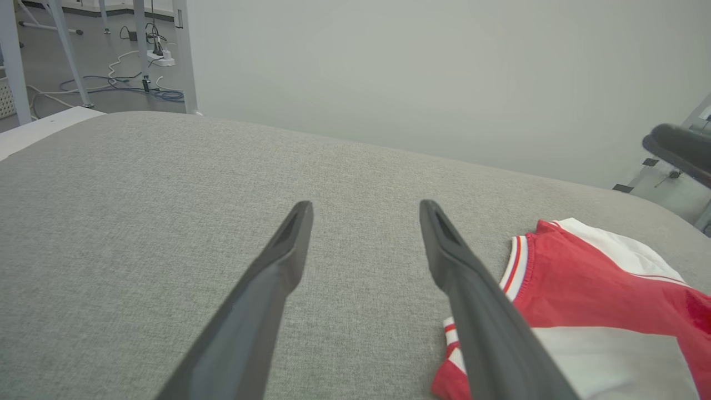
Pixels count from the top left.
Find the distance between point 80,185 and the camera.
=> 23.5 cm
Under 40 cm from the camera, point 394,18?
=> no
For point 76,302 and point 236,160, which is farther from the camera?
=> point 236,160
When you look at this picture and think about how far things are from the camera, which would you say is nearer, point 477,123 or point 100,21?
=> point 477,123
